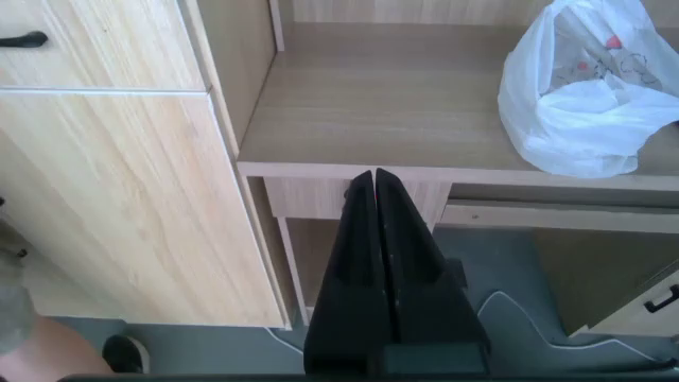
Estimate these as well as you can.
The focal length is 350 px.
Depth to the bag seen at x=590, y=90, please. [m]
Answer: It's 0.434 meters away.
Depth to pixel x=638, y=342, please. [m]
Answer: It's 1.023 meters away.
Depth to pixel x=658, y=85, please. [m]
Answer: It's 0.508 meters away.
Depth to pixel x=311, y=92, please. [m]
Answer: It's 0.596 meters away.
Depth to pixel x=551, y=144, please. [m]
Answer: It's 0.452 meters away.
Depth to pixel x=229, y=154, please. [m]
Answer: It's 0.464 meters away.
